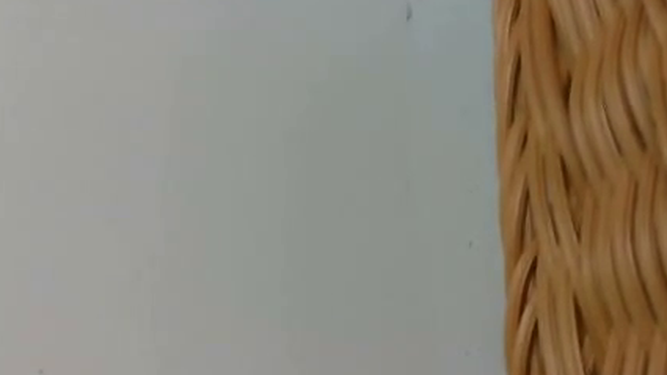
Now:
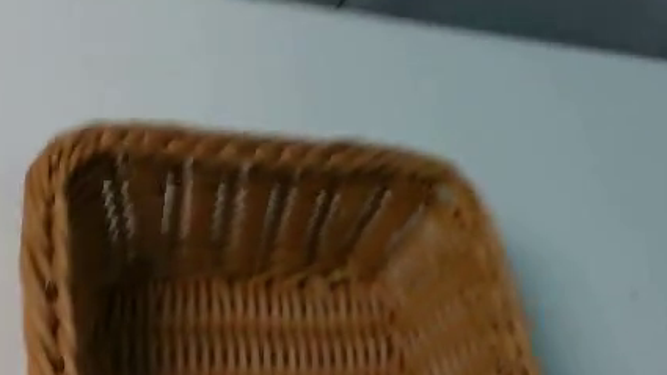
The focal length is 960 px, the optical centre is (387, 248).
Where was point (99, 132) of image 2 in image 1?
out of view
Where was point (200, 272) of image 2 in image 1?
out of view
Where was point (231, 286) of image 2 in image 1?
out of view
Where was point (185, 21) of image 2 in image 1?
out of view
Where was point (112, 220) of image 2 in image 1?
out of view
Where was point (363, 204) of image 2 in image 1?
out of view
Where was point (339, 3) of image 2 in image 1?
out of view
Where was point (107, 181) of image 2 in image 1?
out of view
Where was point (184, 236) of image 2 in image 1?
out of view
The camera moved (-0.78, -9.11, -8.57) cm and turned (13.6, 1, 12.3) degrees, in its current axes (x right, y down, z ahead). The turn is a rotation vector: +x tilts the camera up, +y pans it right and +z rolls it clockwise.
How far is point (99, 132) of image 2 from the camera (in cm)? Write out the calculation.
Same point in image 1: out of view, so can't triangulate
Depth ≈ 37.2 cm
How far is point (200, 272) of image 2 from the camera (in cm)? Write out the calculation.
Same point in image 1: out of view, so can't triangulate
Depth ≈ 42.7 cm
